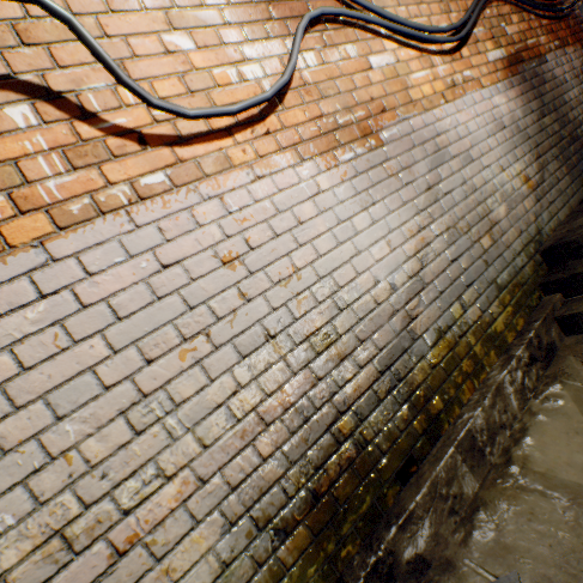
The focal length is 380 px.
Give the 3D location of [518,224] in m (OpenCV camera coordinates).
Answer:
(1.71, -0.50, 2.90)

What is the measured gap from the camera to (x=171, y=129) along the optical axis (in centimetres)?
166

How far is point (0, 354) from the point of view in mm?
1167

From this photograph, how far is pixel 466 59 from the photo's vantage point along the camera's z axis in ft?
10.4

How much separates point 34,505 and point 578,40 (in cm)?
671

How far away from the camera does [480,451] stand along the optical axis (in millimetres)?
1879

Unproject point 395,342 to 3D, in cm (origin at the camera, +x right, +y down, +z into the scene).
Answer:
(54, 27, 196)

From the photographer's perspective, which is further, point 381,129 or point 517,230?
point 517,230

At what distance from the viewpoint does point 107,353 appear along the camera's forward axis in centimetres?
131

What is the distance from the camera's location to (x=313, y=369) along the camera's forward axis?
1684 millimetres

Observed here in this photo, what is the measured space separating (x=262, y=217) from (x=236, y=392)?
2.61ft

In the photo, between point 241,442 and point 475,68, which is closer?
point 241,442

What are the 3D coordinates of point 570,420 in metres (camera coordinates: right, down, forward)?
(1.45, 0.67, 1.95)

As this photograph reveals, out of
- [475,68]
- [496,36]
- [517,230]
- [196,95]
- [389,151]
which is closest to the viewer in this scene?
[196,95]

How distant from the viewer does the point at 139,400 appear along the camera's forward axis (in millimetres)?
1317

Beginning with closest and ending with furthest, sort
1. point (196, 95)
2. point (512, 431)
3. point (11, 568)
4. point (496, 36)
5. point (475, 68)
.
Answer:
point (11, 568) < point (196, 95) < point (512, 431) < point (475, 68) < point (496, 36)

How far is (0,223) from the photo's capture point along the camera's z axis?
1263 millimetres

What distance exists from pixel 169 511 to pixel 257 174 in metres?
1.44

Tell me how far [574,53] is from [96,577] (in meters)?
6.34

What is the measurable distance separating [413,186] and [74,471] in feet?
7.35

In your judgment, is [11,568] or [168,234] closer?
[11,568]

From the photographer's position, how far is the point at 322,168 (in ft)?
6.75

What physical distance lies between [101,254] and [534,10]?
5.18m
